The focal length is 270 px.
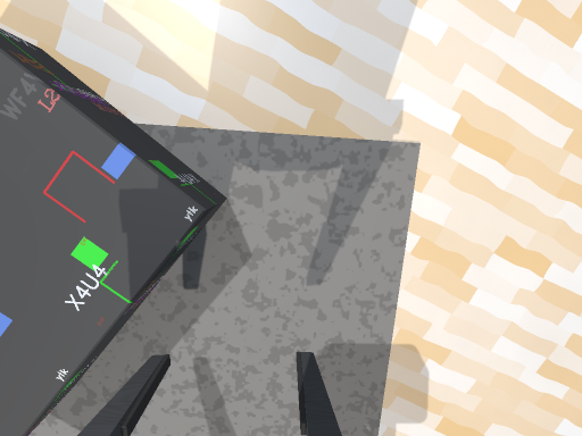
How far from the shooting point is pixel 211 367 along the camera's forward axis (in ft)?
0.544

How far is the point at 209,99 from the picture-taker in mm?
139

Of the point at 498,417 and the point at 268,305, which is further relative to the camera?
the point at 498,417

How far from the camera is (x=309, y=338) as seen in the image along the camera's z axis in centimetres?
16.5

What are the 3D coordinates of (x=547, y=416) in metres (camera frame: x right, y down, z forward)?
(0.176, 0.136, 0.184)

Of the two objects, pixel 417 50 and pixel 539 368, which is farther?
pixel 539 368

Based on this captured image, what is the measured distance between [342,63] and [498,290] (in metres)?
0.162

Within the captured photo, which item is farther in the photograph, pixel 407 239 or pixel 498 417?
pixel 498 417

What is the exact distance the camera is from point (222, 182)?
0.145 metres

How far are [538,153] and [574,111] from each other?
0.028 meters

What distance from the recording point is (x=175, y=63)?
0.135 m

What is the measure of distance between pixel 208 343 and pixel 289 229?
0.086 meters

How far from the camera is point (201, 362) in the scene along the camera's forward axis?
6.49 inches

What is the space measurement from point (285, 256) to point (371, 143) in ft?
0.255

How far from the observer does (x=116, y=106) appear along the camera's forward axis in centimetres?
13.7

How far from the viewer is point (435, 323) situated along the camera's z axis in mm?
168

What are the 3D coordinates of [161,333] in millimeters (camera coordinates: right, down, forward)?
(-77, 69, 160)
